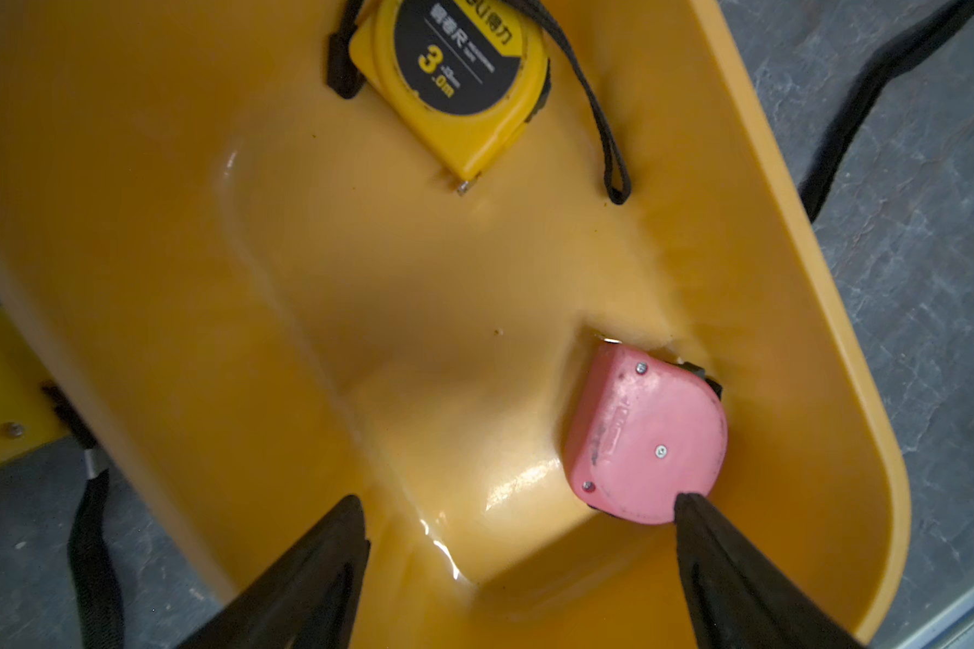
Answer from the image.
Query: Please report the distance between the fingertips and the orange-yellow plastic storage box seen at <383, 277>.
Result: roughly 4 inches
